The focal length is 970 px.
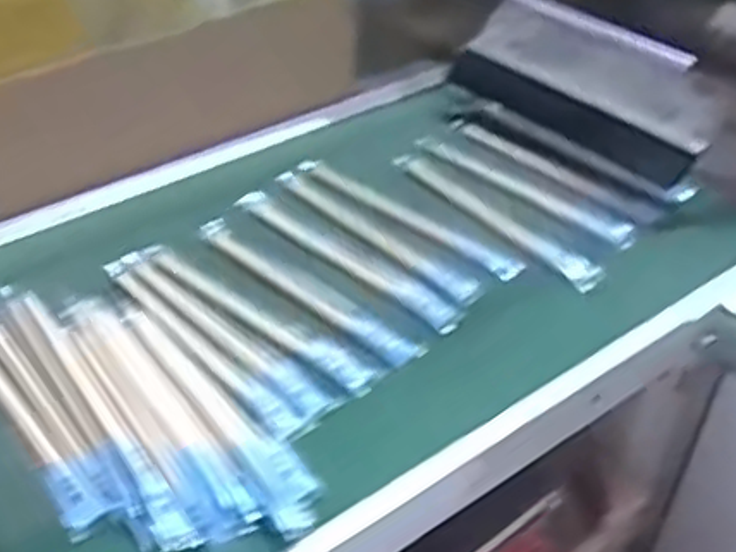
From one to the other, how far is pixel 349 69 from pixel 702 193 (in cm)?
39.6

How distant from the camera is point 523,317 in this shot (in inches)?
29.02

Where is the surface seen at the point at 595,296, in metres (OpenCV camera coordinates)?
(0.172, 0.017, 0.763)

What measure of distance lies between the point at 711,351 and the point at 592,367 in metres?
0.12

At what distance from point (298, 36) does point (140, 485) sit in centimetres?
62.0

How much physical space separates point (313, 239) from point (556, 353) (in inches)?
8.33

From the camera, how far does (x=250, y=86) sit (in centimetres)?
109.3

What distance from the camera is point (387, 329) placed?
71.4 centimetres

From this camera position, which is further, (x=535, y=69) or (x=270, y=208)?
(x=535, y=69)

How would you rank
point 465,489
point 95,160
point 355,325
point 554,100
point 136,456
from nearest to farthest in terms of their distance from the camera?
point 136,456
point 465,489
point 355,325
point 554,100
point 95,160

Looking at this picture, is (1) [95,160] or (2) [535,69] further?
(1) [95,160]

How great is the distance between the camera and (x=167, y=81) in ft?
3.53

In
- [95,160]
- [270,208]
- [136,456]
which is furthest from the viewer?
[95,160]

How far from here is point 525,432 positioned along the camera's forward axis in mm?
651

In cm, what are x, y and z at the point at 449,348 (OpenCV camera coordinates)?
(5.7, 5.2, 70.1)

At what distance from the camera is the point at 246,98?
1.10m

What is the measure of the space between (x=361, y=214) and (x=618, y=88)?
9.84 inches

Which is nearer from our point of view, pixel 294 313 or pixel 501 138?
pixel 294 313

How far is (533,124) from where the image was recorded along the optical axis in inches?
36.11

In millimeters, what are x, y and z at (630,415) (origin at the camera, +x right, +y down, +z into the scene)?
(206, 111, 792)

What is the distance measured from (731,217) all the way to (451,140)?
0.828 ft

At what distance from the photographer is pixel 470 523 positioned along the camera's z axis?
25.82 inches

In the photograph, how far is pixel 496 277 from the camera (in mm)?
785
